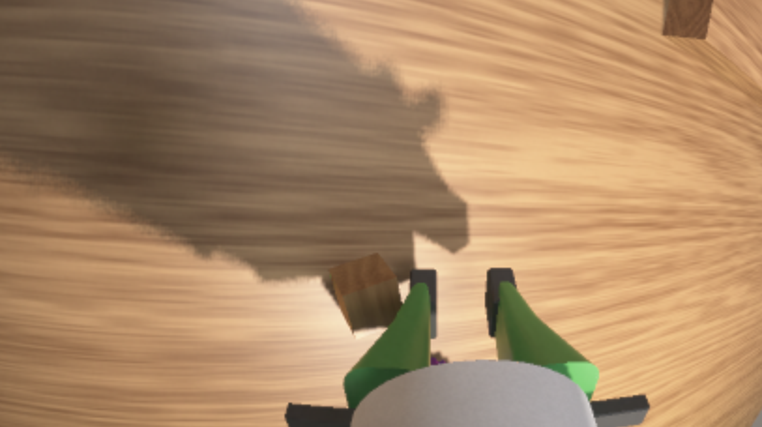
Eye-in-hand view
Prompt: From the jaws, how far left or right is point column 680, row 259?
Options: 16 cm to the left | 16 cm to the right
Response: 16 cm to the right

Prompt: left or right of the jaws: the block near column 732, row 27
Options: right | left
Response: right

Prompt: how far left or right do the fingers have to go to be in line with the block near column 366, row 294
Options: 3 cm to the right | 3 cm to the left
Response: 3 cm to the left

